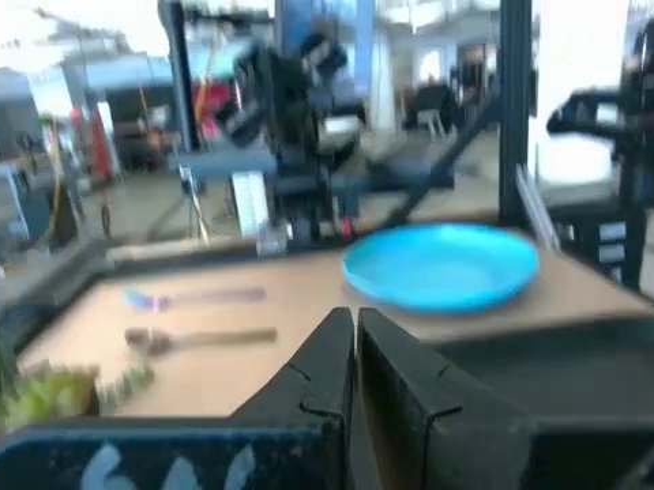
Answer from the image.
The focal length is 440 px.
Let me know the depth of the point at (70,117).
A: 209 cm
B: 813 cm
C: 1604 cm
D: 412 cm
D: 412 cm
Checking: how far is the point at (67,178) from the point at (83,289)?
A: 98 cm
B: 417 cm
C: 202 cm
D: 48 cm
B: 417 cm
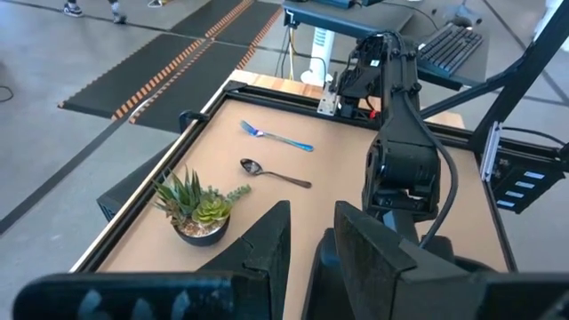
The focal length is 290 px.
Let me know the depth of the point at (325,149).
A: 81 cm
B: 115 cm
A: 81 cm
Checking: how far is the point at (200,12) from the point at (325,149)?
A: 805 cm
B: 1536 cm
C: 422 cm
C: 422 cm
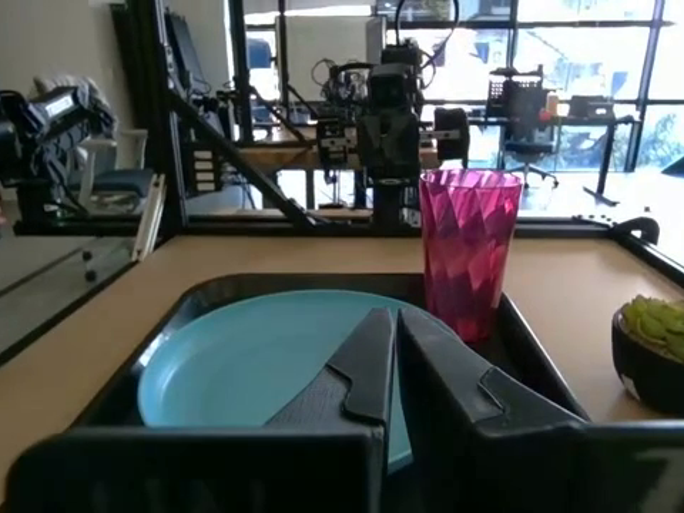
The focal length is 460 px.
Let me know the depth of the point at (650,87).
A: 880 cm
B: 419 cm
B: 419 cm
Checking: how far is the point at (271,235) from the point at (527,372)?
A: 52 cm
B: 105 cm
C: 212 cm
A: 52 cm
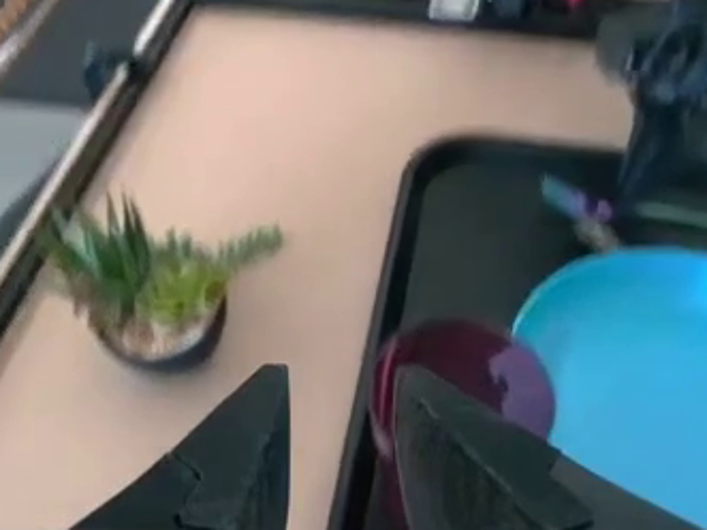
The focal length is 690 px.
Let me know the depth of the point at (176,116).
A: 146 cm
B: 74 cm
B: 74 cm
Checking: how far is the point at (379,263) from the point at (362,398)?
A: 39 cm
B: 64 cm
C: 14 cm
D: 23 cm
C: 14 cm
